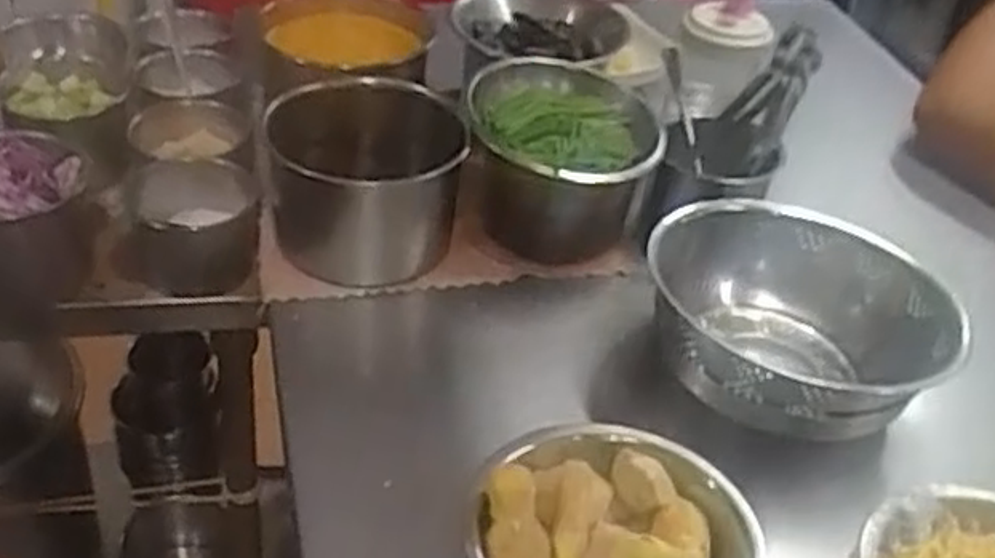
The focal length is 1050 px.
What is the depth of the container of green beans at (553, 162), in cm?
93.2
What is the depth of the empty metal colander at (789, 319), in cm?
80.9
